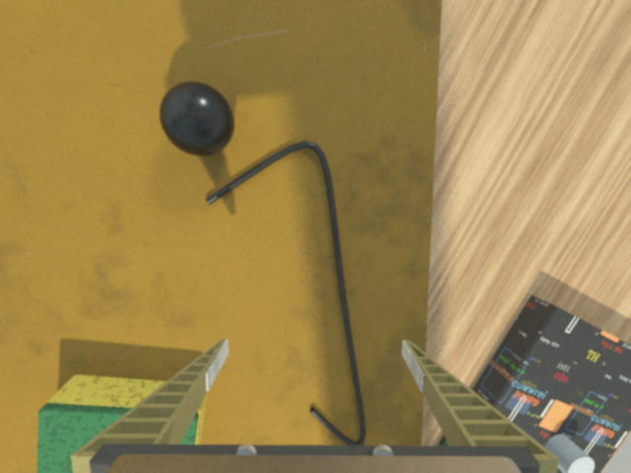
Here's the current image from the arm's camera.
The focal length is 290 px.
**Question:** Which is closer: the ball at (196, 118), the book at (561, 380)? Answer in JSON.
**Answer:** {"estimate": "ball"}

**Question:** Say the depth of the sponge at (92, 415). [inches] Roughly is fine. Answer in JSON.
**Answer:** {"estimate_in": 7}

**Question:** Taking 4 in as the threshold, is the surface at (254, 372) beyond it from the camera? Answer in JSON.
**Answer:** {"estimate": true}

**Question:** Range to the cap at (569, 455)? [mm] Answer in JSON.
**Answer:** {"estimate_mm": 229}

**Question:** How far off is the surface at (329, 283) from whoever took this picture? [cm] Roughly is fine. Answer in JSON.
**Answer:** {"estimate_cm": 22}

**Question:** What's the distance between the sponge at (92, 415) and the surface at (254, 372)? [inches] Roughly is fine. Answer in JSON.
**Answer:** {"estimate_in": 4}

